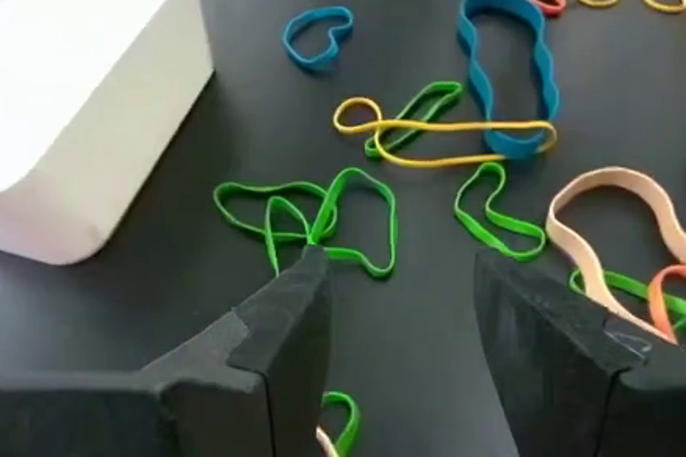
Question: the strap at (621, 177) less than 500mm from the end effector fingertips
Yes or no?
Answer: yes

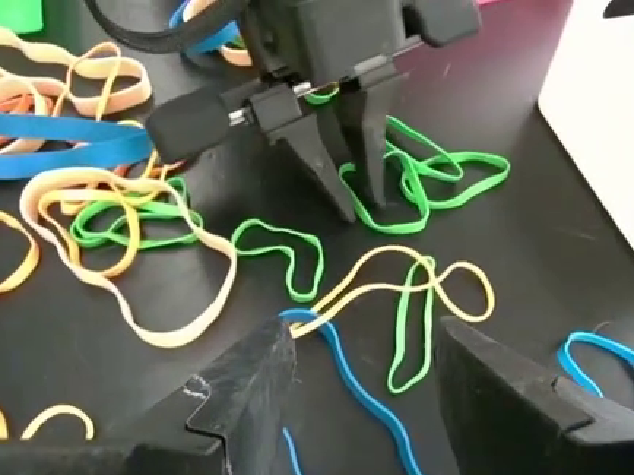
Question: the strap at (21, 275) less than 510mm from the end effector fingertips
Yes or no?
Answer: yes

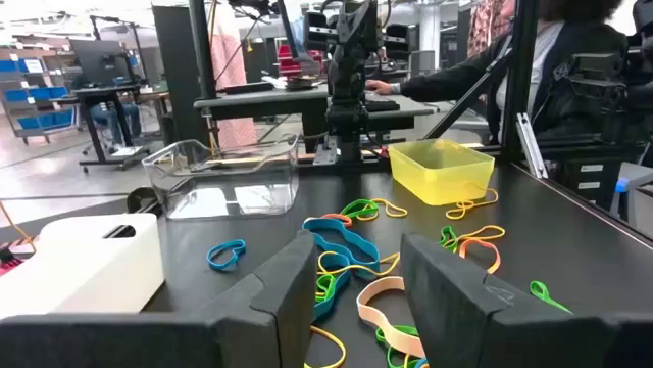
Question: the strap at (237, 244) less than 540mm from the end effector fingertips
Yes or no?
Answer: yes

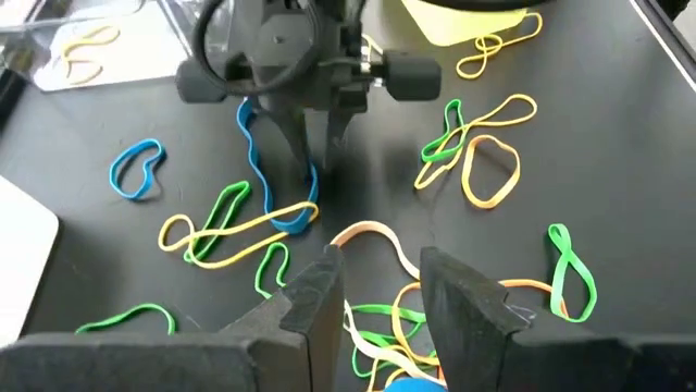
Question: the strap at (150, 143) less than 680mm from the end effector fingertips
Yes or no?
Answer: yes

